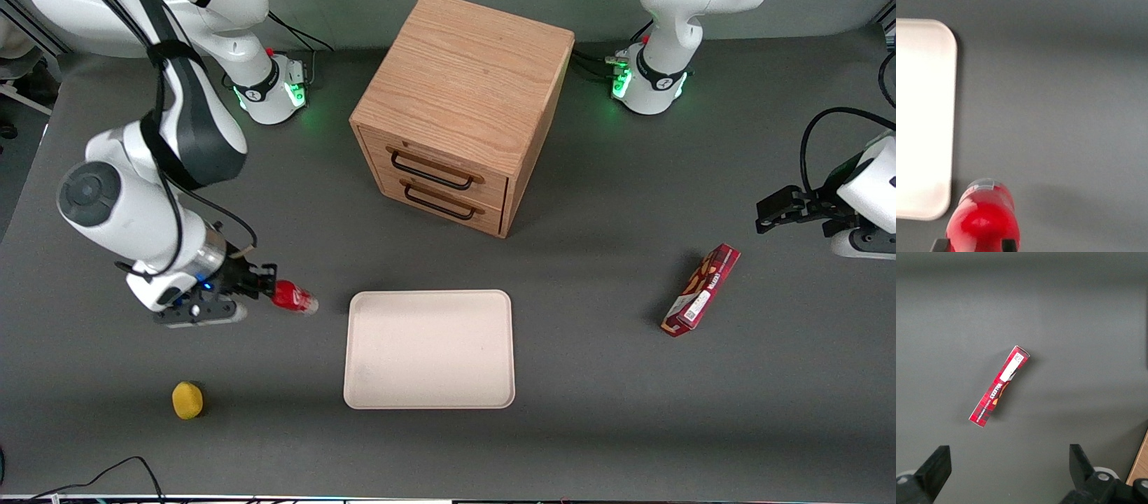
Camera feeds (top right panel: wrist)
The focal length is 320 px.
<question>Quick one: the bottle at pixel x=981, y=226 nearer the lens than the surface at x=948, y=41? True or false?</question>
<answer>true</answer>
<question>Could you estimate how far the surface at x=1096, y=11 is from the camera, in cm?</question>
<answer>The depth is 43.2 cm.</answer>
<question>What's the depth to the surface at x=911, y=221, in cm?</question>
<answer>43.6 cm or so.</answer>
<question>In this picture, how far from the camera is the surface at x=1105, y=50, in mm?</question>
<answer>It's roughly 434 mm from the lens.</answer>
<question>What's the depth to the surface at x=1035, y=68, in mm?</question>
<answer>About 432 mm from the camera.</answer>
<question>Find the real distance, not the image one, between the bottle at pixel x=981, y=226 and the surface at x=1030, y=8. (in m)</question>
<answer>They're about 0.321 m apart.</answer>
